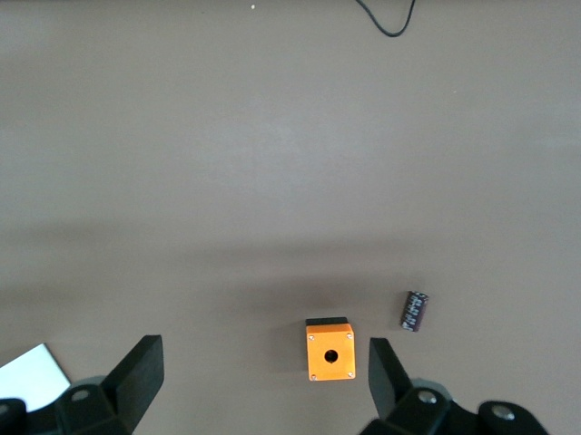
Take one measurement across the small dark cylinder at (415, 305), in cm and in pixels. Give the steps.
True span ≈ 6.7 cm
Edges: (408, 330), (419, 292)
Span in pixels = √((419 − 408)² + (330 − 292)²) = 40 px
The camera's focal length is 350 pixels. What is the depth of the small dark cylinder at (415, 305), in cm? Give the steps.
Distance from the camera = focal length × true span / span in pixels = 350 × 6.7 / 40 = 58.6 cm
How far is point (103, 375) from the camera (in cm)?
61.2
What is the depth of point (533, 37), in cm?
55.9
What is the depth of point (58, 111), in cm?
57.0
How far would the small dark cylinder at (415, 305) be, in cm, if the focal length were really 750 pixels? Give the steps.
Distance from the camera = focal length × true span / span in pixels = 750 × 6.7 / 40 = 125.6 cm
